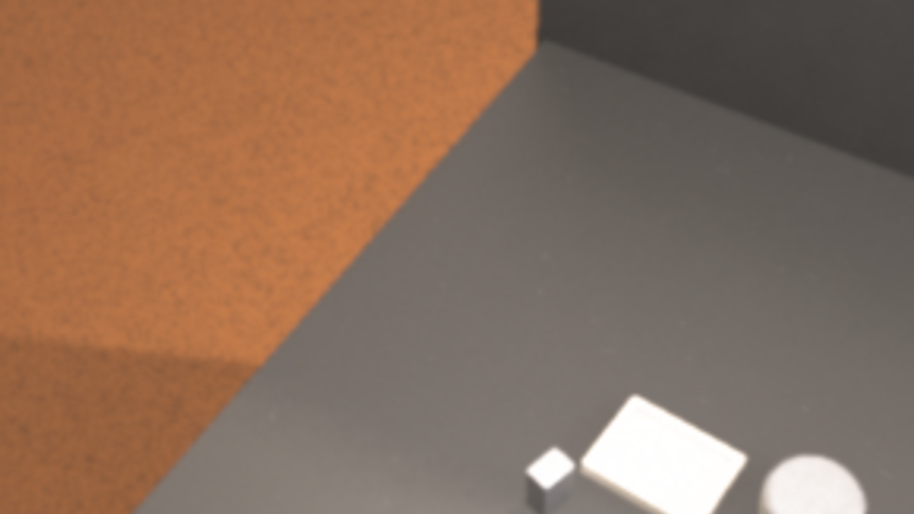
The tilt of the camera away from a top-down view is 42°.
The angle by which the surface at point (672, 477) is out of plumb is 89°.
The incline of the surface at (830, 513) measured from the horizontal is 1°.
